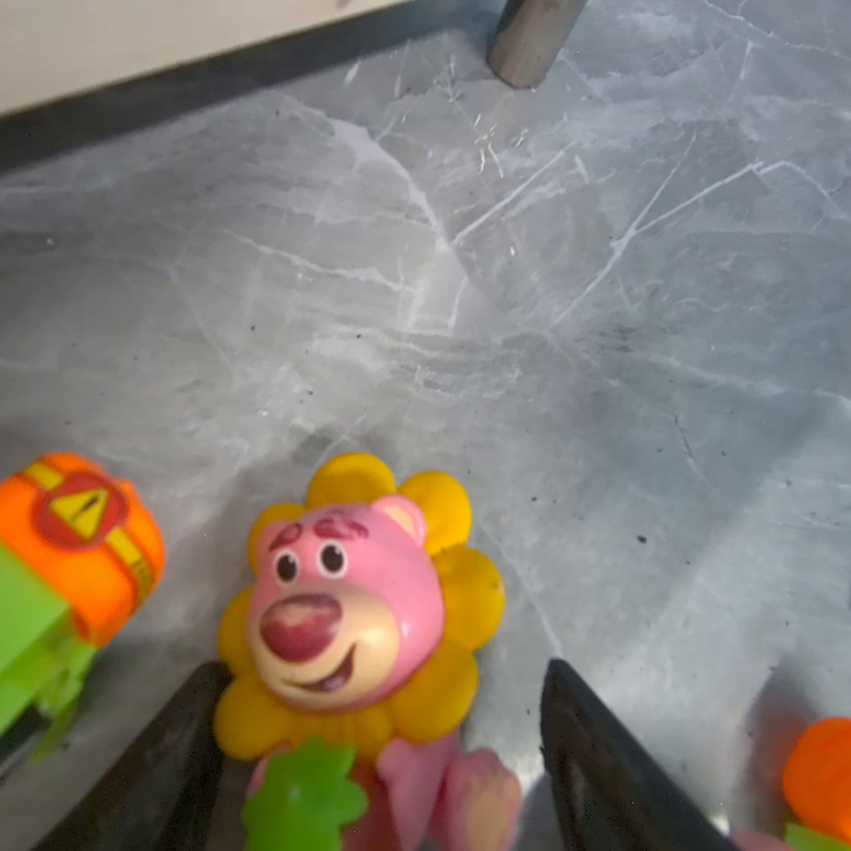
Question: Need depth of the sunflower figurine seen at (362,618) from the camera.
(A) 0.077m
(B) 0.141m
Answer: A

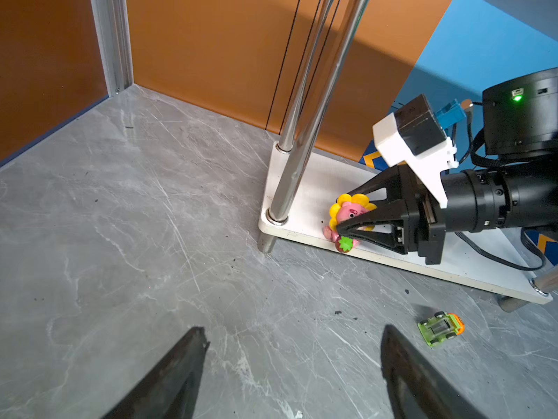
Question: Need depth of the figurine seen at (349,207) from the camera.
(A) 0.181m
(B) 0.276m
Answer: B

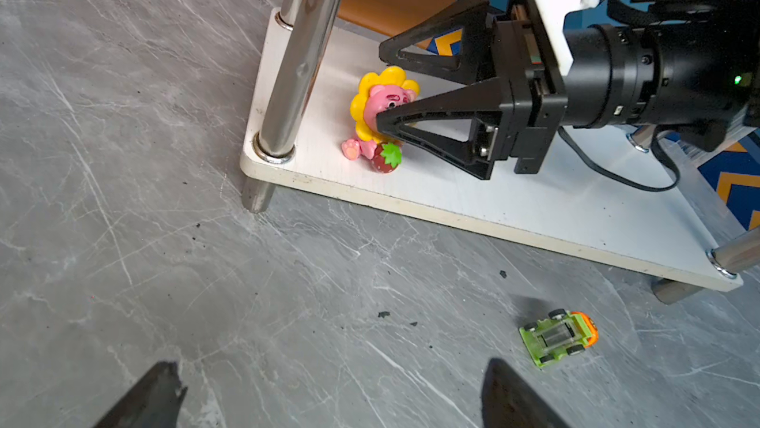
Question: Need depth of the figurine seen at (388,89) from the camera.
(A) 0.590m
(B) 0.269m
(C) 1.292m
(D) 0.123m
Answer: B

